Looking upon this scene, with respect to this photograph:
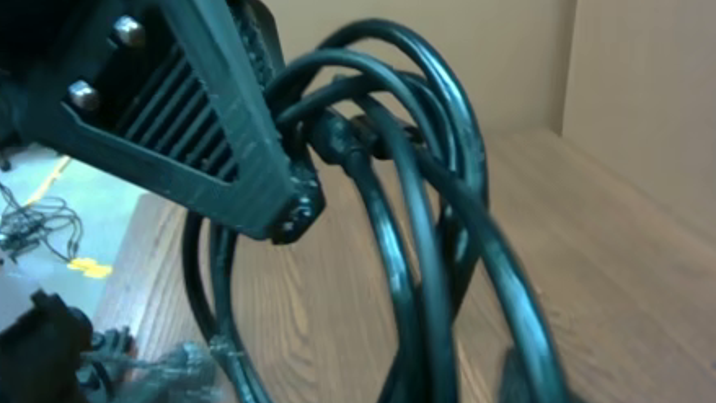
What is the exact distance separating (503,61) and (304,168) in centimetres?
95.6

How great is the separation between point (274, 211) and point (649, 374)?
529mm

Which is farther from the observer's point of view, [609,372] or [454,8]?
[454,8]

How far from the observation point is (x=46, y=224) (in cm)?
270.6

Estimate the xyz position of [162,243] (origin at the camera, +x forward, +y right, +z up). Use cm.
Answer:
(81.7, -29.9, -6.4)

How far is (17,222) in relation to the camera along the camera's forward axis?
2.73m

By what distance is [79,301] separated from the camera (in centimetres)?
215.1

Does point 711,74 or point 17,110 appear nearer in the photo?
point 17,110

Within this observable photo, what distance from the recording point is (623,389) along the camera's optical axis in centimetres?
51.0

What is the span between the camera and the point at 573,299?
625 mm

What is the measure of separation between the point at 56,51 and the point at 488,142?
3.145 ft

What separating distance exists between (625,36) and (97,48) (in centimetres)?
85.5

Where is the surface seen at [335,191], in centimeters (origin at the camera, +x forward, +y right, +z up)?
(91.9, -3.9, 1.8)

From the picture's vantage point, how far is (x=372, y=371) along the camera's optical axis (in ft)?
1.84

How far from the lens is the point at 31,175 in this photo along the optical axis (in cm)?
320.7

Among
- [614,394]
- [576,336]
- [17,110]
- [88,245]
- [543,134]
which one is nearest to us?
[17,110]

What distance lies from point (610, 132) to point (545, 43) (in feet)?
0.76

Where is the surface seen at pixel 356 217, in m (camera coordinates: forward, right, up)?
(0.833, -0.002, -0.025)

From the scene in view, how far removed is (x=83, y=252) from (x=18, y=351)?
2289 millimetres

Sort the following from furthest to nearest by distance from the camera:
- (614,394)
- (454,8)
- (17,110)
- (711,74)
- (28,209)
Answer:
(28,209) > (454,8) > (711,74) > (614,394) > (17,110)

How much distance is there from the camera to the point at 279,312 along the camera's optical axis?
654mm

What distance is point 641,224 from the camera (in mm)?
743
